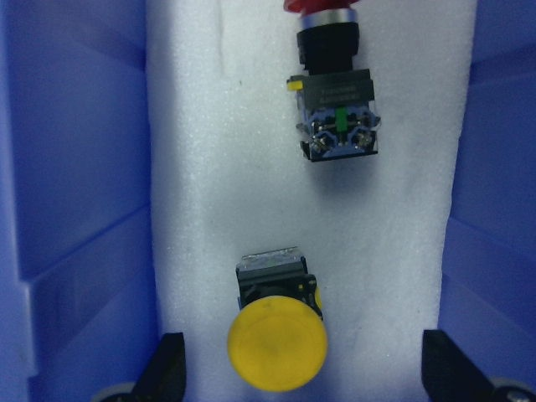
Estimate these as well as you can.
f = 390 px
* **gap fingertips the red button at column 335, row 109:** 103 mm
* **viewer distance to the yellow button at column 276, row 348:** 146 mm
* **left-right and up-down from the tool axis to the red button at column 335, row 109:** right 17 mm, up 98 mm
